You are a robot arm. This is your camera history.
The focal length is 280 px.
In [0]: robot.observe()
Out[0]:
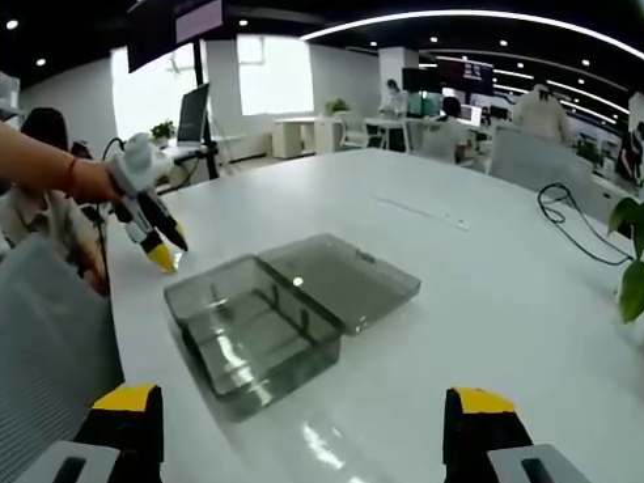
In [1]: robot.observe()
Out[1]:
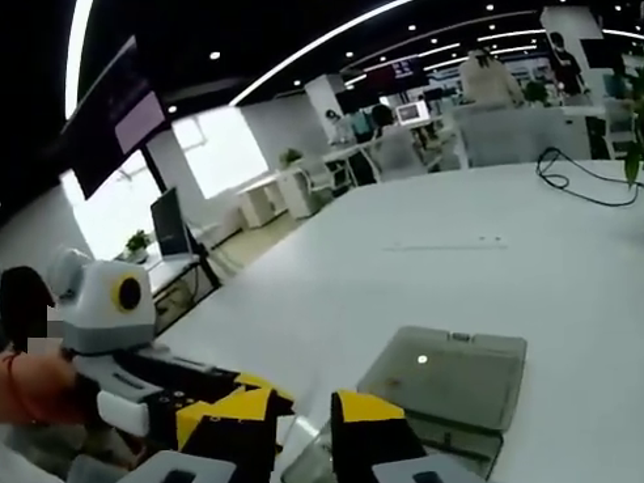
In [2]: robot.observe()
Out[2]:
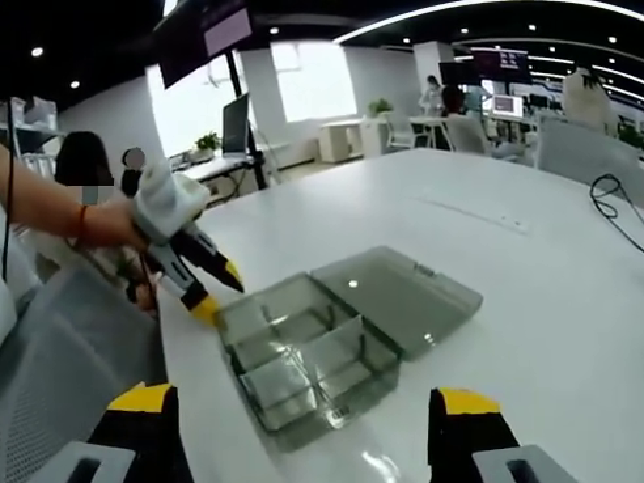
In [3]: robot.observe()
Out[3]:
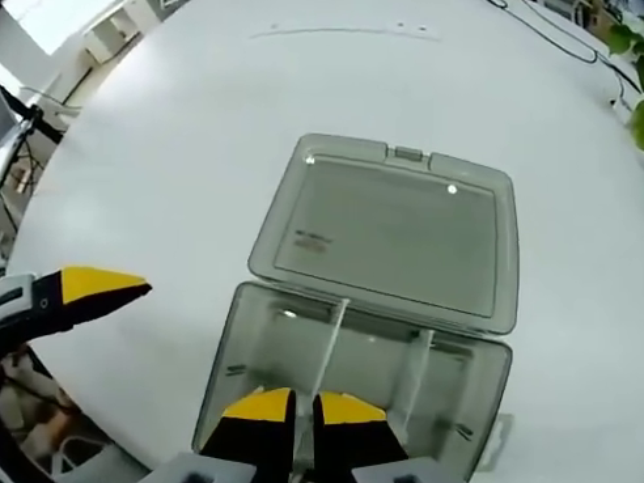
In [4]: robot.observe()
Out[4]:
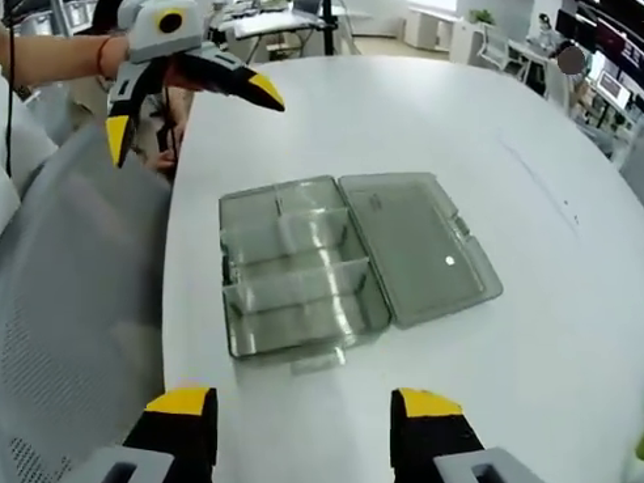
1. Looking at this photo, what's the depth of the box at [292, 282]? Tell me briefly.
The camera is 204 millimetres from the box at [292, 282].
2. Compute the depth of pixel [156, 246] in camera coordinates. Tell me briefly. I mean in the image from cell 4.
Close to 293 millimetres.
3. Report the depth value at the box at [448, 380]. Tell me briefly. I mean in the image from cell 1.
235 millimetres or so.
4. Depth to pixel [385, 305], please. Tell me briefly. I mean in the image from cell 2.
Depth: 271 millimetres.
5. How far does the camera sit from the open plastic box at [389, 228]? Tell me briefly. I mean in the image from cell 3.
The camera is 172 millimetres from the open plastic box at [389, 228].
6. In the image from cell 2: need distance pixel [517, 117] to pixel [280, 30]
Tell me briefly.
Estimated: 4558 millimetres.
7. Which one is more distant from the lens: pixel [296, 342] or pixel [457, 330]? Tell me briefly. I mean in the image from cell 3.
I think pixel [296, 342].
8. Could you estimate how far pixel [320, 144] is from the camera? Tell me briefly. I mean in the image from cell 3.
It's 197 millimetres away.
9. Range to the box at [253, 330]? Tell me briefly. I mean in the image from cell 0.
Roughly 269 millimetres from the viewpoint.
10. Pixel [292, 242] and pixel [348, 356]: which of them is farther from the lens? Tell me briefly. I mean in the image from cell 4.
Pixel [292, 242], it's more distant.
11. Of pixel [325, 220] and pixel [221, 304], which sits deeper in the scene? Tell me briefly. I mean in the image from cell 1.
The farther one is pixel [325, 220].
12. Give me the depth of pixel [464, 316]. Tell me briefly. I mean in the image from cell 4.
About 228 millimetres.
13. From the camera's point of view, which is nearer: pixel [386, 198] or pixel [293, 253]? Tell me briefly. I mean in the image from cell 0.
pixel [293, 253]
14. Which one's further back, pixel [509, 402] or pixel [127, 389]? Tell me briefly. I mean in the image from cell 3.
It's pixel [127, 389].
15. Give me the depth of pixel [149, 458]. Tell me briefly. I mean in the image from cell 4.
Pixel [149, 458] sits about 46 millimetres away.
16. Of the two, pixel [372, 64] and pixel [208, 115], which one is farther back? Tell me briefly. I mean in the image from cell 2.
Pixel [372, 64].
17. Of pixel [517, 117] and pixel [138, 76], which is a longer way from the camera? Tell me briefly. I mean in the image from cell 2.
Pixel [138, 76] sits farther back.
